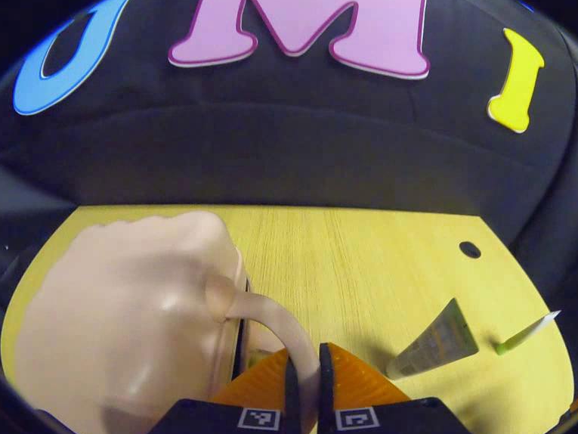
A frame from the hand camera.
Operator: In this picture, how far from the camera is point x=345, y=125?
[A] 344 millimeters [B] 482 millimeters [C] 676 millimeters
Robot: A
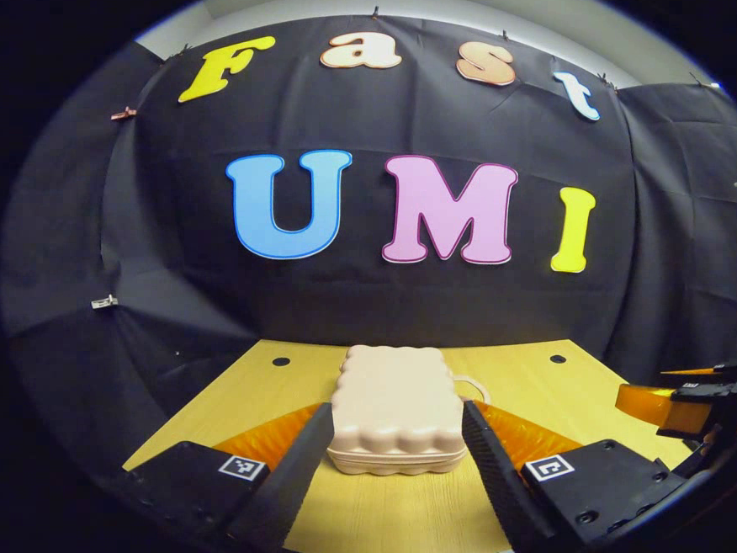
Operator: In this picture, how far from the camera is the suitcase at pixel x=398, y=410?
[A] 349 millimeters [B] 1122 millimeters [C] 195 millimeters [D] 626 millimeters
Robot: A
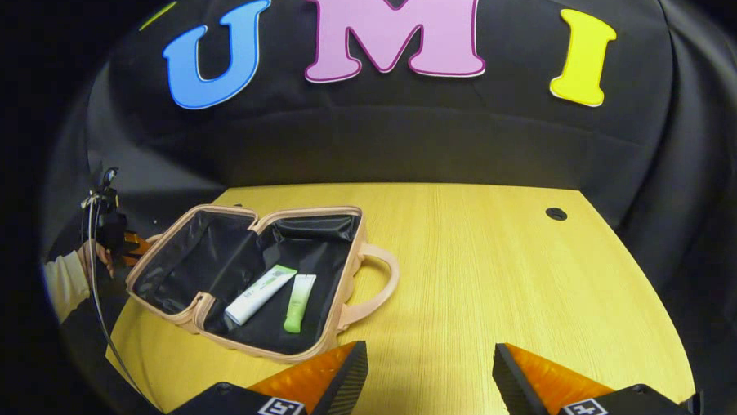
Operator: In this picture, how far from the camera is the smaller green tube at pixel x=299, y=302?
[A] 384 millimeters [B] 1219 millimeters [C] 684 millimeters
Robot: A
